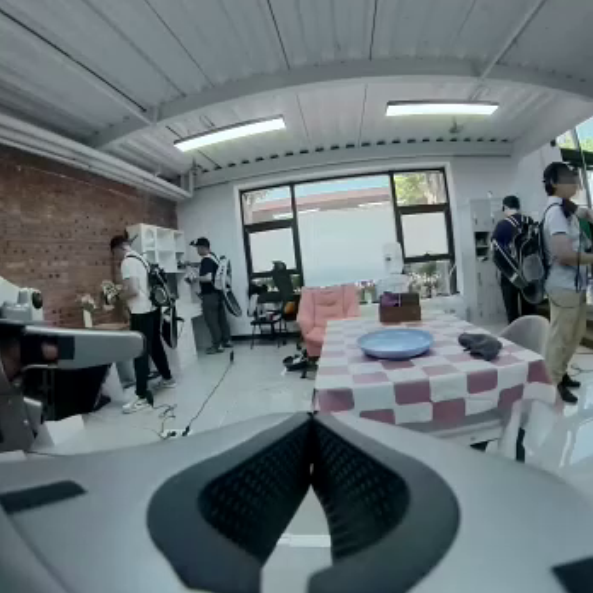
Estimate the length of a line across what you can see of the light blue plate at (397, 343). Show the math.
Physical size ≈ 24.1 cm
Edges: (358, 343), (431, 343)
Size in pixels = 431 − 358 = 73 px
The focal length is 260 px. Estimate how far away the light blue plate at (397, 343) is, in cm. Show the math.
Distance = focal length × physical size / size in pixels = 260 × 24.1 / 73 = 85.8 cm
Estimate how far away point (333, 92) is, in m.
2.35
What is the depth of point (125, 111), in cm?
199.3
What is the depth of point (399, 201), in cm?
415.5
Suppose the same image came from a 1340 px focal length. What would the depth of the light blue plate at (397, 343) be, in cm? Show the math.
Distance = focal length × physical size / size in pixels = 1340 × 24.1 / 73 = 442.4 cm
